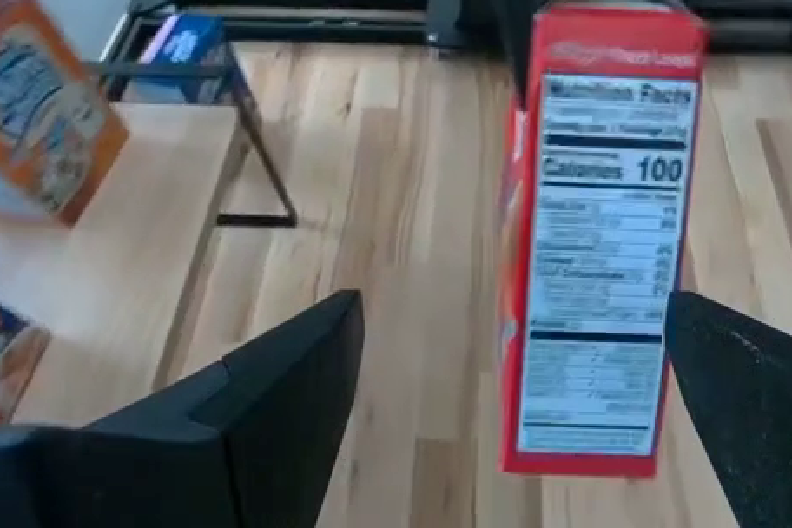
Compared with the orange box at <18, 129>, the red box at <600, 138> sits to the right in the photo.
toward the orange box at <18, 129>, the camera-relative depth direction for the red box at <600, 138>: farther
